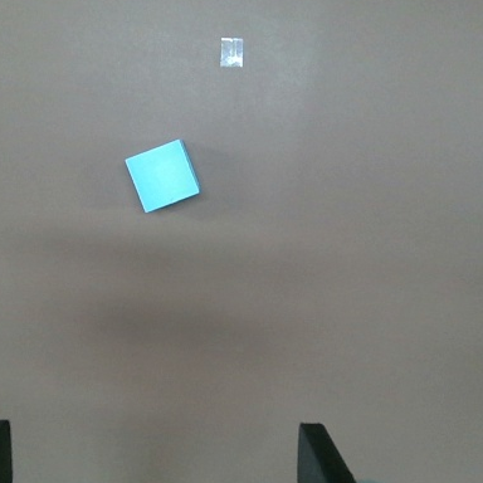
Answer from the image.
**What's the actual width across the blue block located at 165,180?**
About 6.5 centimetres.

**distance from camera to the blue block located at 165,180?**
About 51.9 centimetres.

